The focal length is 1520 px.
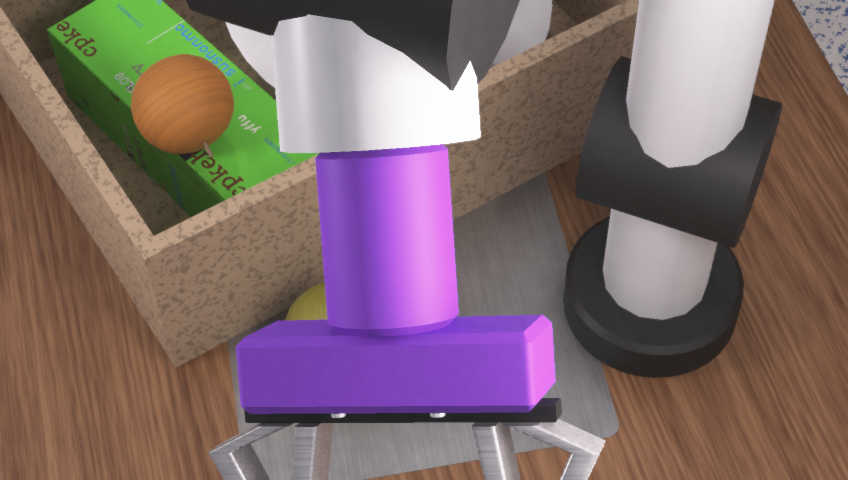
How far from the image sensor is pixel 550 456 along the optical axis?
92.5cm

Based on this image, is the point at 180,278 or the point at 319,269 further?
the point at 319,269

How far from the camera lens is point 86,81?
1.038 m

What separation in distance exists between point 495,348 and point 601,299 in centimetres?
47.9

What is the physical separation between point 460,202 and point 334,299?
1.742ft

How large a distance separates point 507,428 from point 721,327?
459 millimetres

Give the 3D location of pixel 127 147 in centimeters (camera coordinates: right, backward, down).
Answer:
(-20.6, -105.3, -6.4)

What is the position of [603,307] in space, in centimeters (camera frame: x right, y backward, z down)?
(11.2, -94.6, 4.2)

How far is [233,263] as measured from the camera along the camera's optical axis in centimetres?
92.2

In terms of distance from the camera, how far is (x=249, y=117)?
990mm

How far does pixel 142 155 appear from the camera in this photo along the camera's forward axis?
40.81 inches

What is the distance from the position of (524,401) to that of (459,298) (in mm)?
515

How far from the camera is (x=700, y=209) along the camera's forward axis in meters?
0.824

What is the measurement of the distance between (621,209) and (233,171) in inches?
10.16

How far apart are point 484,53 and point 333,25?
0.192 feet

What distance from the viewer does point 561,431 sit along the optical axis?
492 millimetres

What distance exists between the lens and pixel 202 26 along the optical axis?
1.138 meters

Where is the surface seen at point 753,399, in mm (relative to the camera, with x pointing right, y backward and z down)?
(205, -946, 99)

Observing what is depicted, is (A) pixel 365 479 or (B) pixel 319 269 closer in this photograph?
(A) pixel 365 479

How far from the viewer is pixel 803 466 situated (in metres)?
0.918
